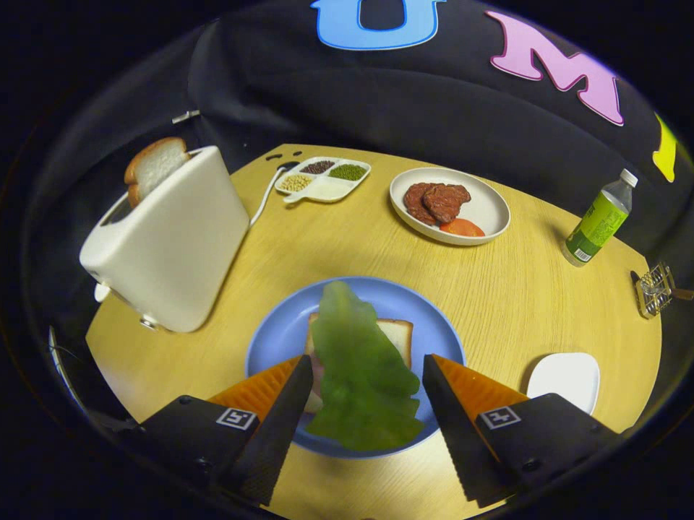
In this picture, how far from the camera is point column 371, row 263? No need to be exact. 30 cm
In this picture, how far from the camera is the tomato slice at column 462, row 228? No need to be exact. 33 cm
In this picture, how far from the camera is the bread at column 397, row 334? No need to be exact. 20 cm
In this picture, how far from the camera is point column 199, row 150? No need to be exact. 23 cm
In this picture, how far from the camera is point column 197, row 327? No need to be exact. 23 cm
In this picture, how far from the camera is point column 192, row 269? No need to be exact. 22 cm
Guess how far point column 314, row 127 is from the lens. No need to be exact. 58 cm
